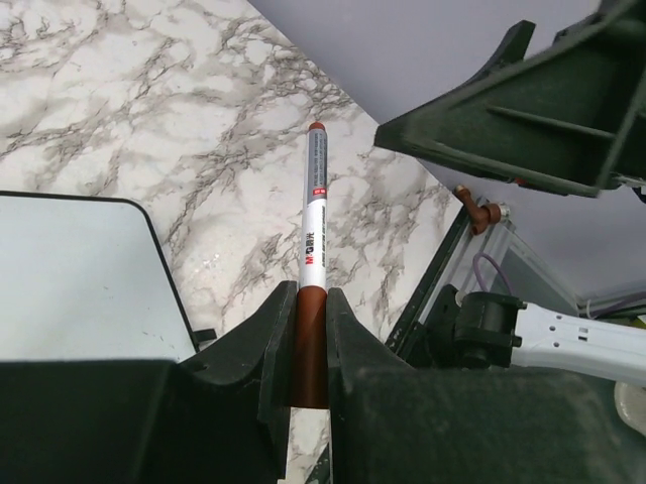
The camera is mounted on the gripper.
Operator: Estimate the camera's range to the surface at (534, 354). In centimetres, please.
Robot: approx. 42.8 cm
Operator: how far apart the surface at (201, 72) and the surface at (286, 83)
In centimetres, please.
Robot: approx. 13.4 cm
Operator: The surface at (286, 83) — depth (centimetres)?
Robot: approx. 64.0 cm
Operator: What is the direct line distance between the surface at (94, 232) and the surface at (534, 354) (centimetres)?
Robot: approx. 48.2 cm
Operator: Can you tell how far the surface at (94, 232) is from the camera (centimetres)?
Robot: approx. 39.8 cm
